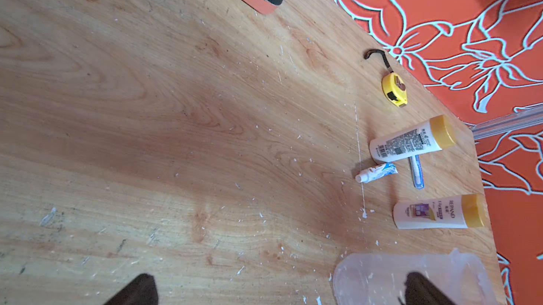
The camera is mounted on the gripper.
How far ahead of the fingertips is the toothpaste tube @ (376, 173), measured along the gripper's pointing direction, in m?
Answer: Around 0.261 meters forward.
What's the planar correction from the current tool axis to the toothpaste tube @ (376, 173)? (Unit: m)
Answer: Go 0.148 meters to the right and 0.122 meters down.
